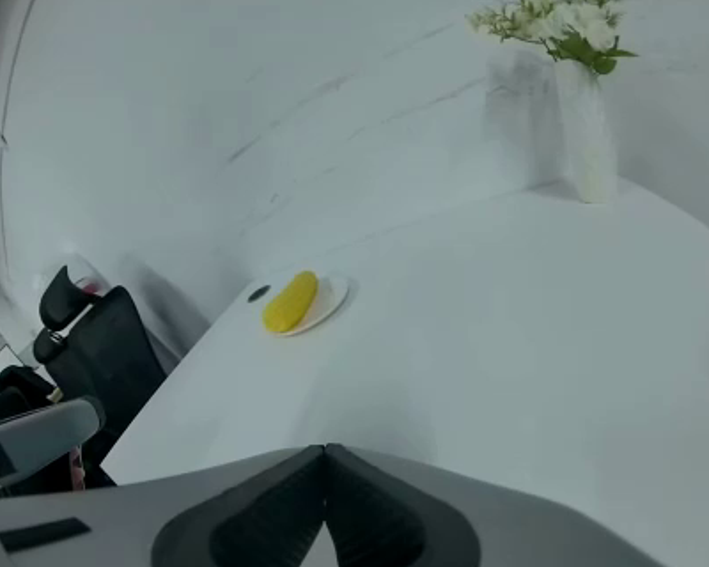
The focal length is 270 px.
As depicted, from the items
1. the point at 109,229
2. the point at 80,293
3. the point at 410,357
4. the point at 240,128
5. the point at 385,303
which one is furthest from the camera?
the point at 109,229

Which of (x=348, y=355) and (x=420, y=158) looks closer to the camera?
(x=348, y=355)

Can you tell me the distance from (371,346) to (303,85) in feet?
1.706

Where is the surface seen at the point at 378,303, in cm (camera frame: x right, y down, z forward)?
(3.4, 2.9, 37.9)

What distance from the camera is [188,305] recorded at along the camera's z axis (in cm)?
96.9

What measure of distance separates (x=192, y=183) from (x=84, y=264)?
108.0cm

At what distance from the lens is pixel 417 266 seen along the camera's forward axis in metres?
0.421

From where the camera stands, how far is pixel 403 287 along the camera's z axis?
1.263 ft

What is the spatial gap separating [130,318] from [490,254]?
1149mm

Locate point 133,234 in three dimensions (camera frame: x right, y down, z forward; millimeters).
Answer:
(-827, -208, 823)

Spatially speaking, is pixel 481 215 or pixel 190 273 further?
pixel 190 273

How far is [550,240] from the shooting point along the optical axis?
0.325m

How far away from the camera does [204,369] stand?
45.1 centimetres

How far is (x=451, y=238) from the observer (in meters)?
0.453

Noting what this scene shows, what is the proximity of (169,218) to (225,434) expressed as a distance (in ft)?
2.490

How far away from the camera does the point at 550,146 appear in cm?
43.7

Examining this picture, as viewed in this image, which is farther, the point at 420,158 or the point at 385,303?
the point at 420,158

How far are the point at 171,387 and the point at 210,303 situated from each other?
51.9 centimetres

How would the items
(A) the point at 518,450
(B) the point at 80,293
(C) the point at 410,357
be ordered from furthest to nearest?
(B) the point at 80,293
(C) the point at 410,357
(A) the point at 518,450

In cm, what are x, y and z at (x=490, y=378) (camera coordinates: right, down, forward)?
(11.6, 7.7, 20.7)

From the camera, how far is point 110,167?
0.670 meters

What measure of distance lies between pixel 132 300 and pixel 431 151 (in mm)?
1089

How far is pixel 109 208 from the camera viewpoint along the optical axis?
0.774 metres
